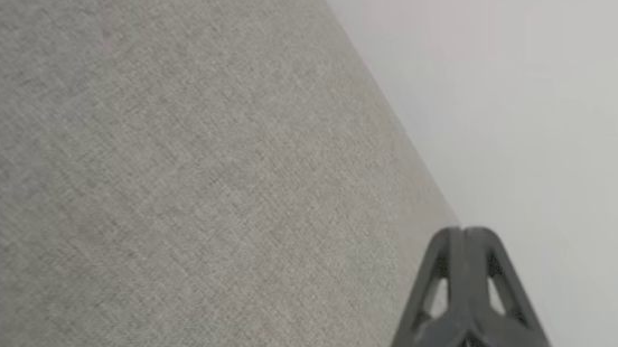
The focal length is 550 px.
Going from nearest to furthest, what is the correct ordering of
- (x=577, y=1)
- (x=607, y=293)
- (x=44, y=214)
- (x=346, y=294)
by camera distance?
(x=44, y=214) → (x=346, y=294) → (x=577, y=1) → (x=607, y=293)

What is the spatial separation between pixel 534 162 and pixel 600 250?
0.16 m

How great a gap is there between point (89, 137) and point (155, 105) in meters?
0.04

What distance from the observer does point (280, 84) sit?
0.32 m

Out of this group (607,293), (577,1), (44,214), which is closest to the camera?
(44,214)

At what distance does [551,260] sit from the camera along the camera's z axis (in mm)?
701

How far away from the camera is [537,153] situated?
2.058ft

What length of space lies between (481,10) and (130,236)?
1.531 ft

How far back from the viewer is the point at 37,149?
203 mm

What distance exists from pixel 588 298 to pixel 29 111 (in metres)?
0.72

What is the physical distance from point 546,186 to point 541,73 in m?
0.15

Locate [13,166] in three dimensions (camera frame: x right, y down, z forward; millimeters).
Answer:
(-86, -2, 196)

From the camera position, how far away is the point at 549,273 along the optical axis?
715 millimetres

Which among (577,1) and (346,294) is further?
(577,1)

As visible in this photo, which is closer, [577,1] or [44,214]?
[44,214]

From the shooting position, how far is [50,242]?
7.68 inches

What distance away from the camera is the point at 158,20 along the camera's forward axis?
26.9cm

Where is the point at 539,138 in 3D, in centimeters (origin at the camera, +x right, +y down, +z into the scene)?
(26.7, -4.2, 61.5)

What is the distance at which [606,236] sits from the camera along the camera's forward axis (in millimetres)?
654

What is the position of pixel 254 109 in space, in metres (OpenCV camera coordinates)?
(-0.025, -0.032, 0.293)

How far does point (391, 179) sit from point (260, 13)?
134 millimetres

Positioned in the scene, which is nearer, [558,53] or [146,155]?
[146,155]

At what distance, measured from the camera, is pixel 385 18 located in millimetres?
608
